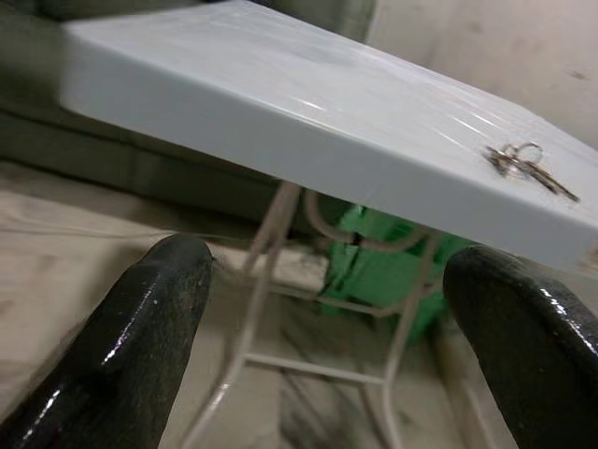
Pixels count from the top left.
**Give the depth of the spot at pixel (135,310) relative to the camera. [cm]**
Close to 6.3 cm.

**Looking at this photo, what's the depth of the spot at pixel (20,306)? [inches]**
Maybe 33.2 in.

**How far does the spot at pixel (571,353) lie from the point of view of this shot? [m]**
It's 0.060 m away.

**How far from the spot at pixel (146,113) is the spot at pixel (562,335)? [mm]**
Roughly 221 mm in a straight line.

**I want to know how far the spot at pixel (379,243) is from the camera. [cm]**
Close to 78.8 cm.

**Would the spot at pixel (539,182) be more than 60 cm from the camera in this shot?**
no

